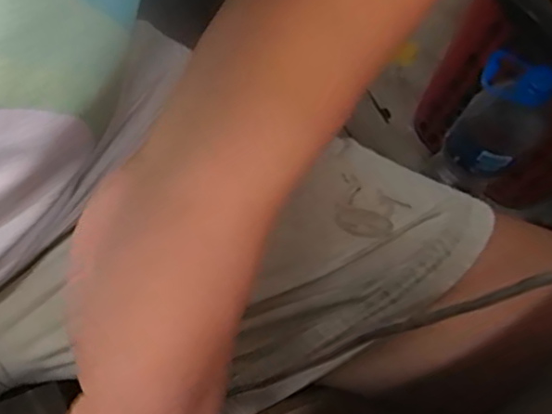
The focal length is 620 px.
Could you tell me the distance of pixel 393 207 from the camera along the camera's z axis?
0.386m

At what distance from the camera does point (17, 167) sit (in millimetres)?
253

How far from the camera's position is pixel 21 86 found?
0.226m

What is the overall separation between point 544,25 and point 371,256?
0.430m

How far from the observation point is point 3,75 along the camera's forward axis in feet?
0.715

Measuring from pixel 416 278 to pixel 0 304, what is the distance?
238 mm

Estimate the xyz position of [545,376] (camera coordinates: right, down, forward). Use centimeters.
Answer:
(20.1, 13.1, 54.8)

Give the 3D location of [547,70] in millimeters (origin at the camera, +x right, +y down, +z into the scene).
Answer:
(271, -144, 722)

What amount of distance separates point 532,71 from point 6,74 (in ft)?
2.080

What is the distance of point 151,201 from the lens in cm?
19.4

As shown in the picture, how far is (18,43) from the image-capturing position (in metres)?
0.211

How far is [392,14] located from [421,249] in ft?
0.573

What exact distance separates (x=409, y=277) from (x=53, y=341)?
0.207 m

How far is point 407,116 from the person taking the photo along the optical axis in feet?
3.540

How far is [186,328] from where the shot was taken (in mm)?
168

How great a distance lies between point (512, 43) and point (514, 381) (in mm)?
376

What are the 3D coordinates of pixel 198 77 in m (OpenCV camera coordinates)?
(-0.028, -0.045, 0.215)

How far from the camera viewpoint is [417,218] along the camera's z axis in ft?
1.259
